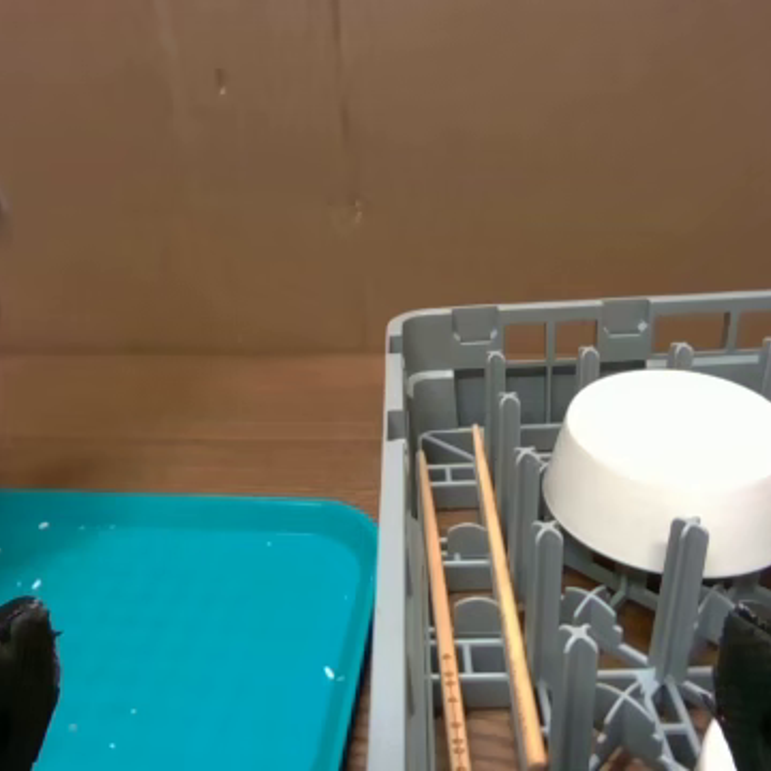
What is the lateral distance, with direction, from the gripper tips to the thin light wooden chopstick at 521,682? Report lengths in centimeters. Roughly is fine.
right: 5
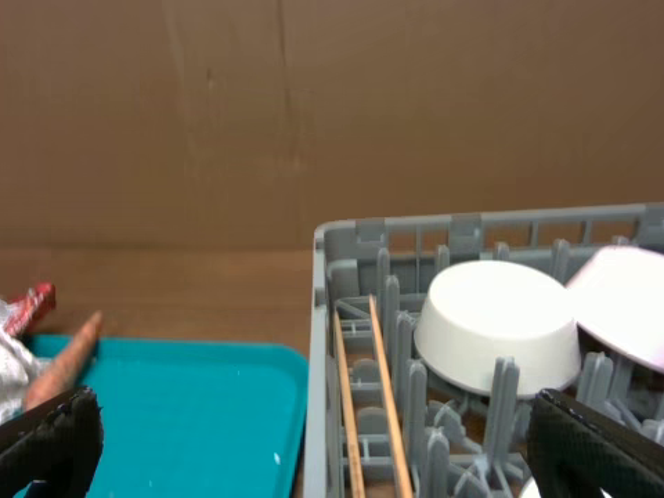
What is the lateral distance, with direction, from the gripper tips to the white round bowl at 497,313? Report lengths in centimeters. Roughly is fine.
right: 12
